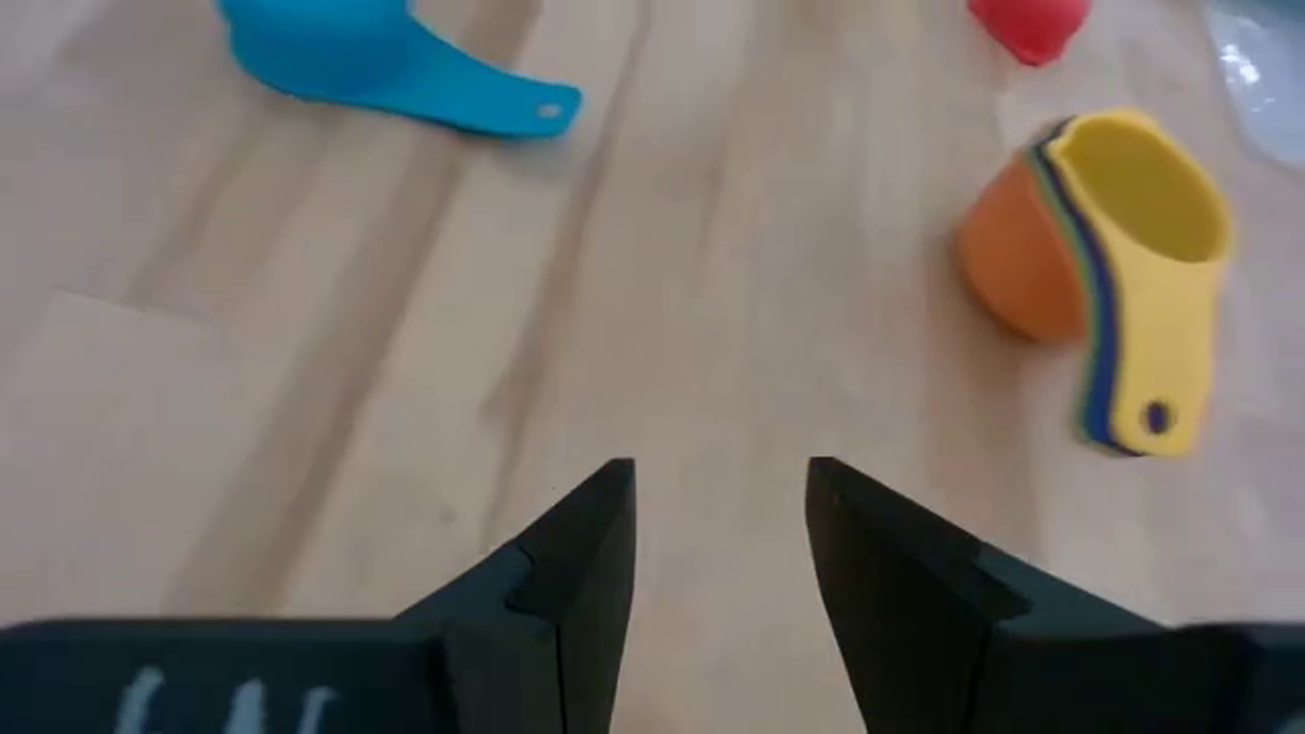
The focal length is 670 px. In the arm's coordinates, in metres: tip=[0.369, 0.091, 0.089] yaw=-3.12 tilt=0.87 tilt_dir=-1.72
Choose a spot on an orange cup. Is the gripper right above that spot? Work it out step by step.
Orange cup: at (1016, 253)
Spot straight below the gripper: (627, 588)
Offset right in the picture ≈ 0.139 m
Offset up in the picture ≈ 0.120 m
Picture right, in the arm's axes = (cos(yaw), sin(yaw)) = (cos(-3.12), sin(-3.12)) = (-1.000, -0.022)
Picture up, in the arm's axes = (-sin(yaw), cos(yaw)) = (0.022, -1.000)
Move = offset right × picture right + offset up × picture up = 0.139 × (-1.000, -0.022) + 0.120 × (0.022, -1.000) = (-0.136, -0.123) m
Target = tip + move = (0.369, 0.091) + (-0.136, -0.123) = (0.233, -0.032) m
Length of the move = √((-0.136)² + (-0.123)²) = 0.183 m
Lined up (within 0.02 m)? 0.183 ≥ 0.02, so no
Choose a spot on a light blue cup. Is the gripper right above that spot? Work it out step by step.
Light blue cup: at (347, 51)
Spot straight below the gripper: (627, 588)
Offset right in the picture ≈ -0.106 m
Offset up in the picture ≈ 0.167 m
Picture right, in the arm's axes = (cos(yaw), sin(yaw)) = (cos(-3.12), sin(-3.12)) = (-1.000, -0.022)
Picture up, in the arm's axes = (-sin(yaw), cos(yaw)) = (0.022, -1.000)
Move = offset right × picture right + offset up × picture up = -0.106 × (-1.000, -0.022) + 0.167 × (0.022, -1.000) = (0.110, -0.165) m
Target = tip + move = (0.369, 0.091) + (0.110, -0.165) = (0.479, -0.074) m
Length of the move = √(0.110² + (-0.165)²) = 0.198 m
Lined up (within 0.02 m)? 0.198 ≥ 0.02, so no
